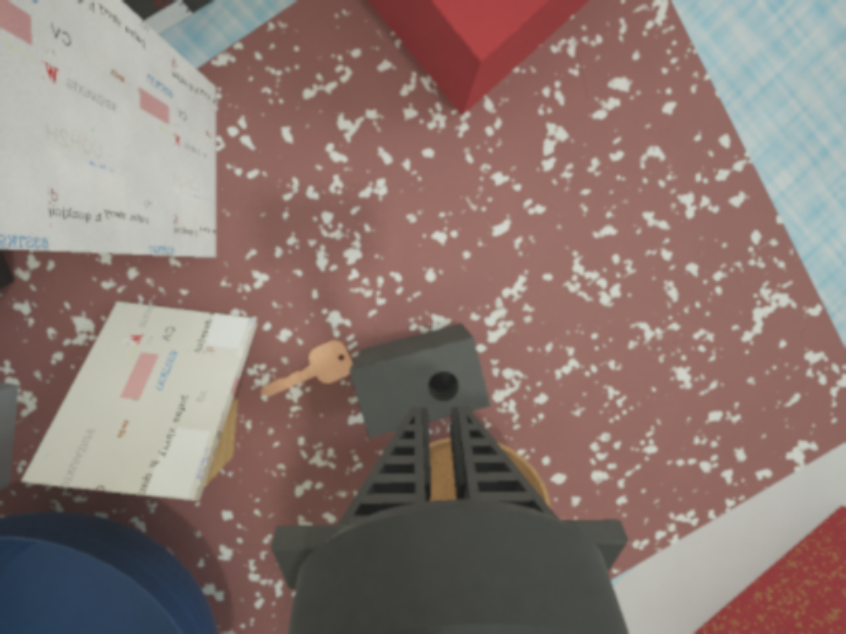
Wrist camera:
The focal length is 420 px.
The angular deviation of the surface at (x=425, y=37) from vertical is 0°.
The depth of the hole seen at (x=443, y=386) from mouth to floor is 0.018 m.
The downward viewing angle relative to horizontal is 83°.
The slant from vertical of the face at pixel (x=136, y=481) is 53°.
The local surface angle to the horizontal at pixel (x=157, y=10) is 90°.
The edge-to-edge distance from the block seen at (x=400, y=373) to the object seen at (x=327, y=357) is 0.006 m.
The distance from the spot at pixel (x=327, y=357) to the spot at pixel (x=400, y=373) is 0.063 m.
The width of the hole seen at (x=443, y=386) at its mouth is 0.015 m.
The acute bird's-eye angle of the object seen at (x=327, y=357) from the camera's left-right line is 24°.
